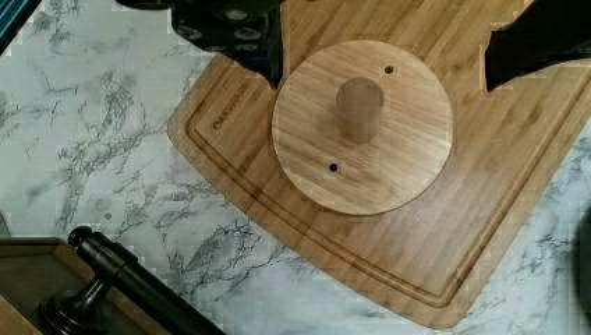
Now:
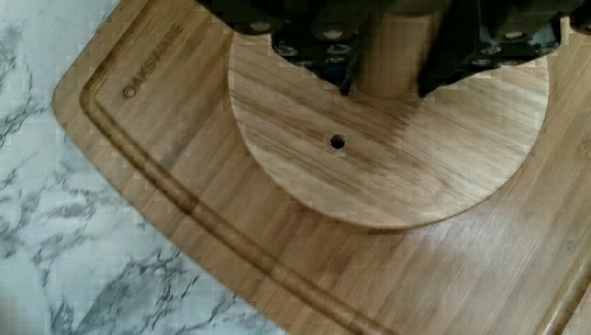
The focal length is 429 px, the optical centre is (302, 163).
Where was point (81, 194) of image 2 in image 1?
[184, 186]
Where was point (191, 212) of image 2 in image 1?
[257, 199]
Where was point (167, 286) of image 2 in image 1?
[242, 242]
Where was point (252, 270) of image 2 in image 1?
[295, 232]
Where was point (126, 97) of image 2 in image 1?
[215, 128]
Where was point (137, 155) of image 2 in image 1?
[223, 164]
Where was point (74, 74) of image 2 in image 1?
[180, 112]
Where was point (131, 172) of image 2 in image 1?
[221, 173]
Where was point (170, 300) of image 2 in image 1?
[244, 250]
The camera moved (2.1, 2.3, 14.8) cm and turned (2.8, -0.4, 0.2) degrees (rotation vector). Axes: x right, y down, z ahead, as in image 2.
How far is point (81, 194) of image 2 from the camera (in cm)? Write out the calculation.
Same point in image 1: (184, 186)
Lens distortion: small
With the camera's turn undone = (184, 186) rotated by (-2.8, 0.4, -0.2) degrees = (187, 207)
Shift in x = 187 − 81 = 106 px
Pixels from centre = 187 − 302 = -115 px
Depth = (focal length × move right − pixels from centre × move ahead) / shift = (429 × 2.1 − (-115) × 14.8) / 106 = (900.9 − (-1702)) / 106 = 2602.9 / 106 = 24.6 cm
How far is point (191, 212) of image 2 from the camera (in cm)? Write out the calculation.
Same point in image 1: (257, 199)
Lens distortion: small
With the camera's turn undone = (257, 199) rotated by (-2.8, 0.4, -0.2) degrees = (260, 220)
Shift in x = 260 − 191 = 69 px
Pixels from centre = 260 − 302 = -42 px
Depth = (focal length × move right − pixels from centre × move ahead) / shift = (429 × 2.1 − (-42) × 14.8) / 69 = (900.9 − (-621.6)) / 69 = 1522.5 / 69 = 22.1 cm
